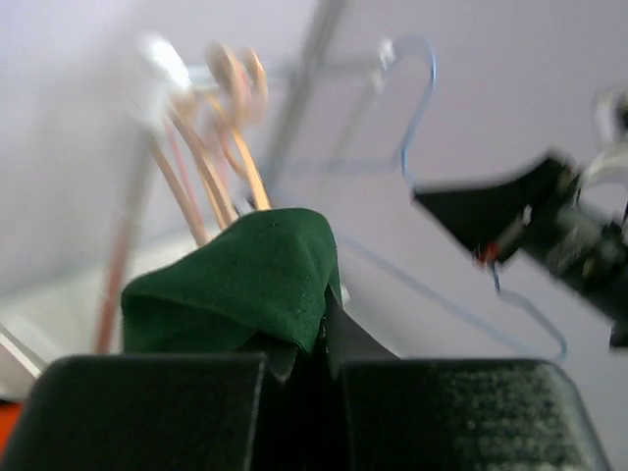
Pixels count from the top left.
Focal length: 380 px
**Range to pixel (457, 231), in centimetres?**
Roughly 31.1 cm.

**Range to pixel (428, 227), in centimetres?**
Roughly 76.5 cm.

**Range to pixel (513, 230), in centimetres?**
Roughly 28.5 cm.

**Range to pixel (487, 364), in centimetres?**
Roughly 3.3 cm.

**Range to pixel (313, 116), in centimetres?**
Roughly 84.5 cm.

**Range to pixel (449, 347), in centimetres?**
Roughly 83.4 cm.

